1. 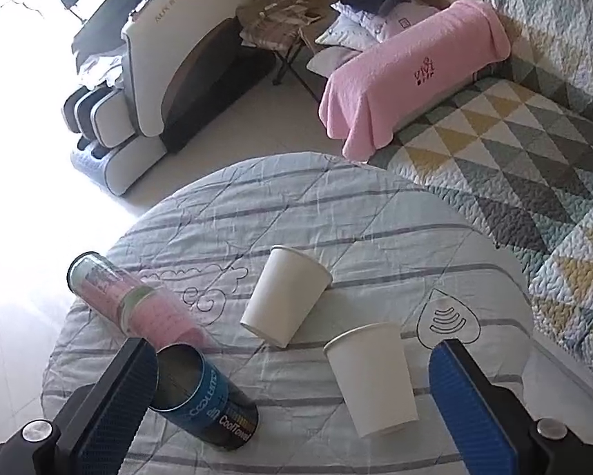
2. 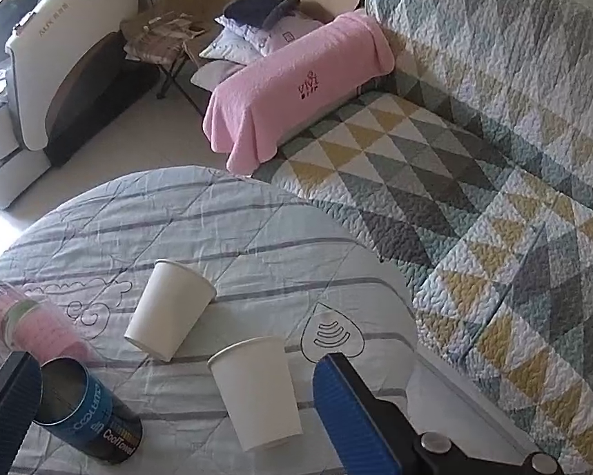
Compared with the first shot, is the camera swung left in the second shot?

no

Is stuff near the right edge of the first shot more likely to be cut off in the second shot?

no

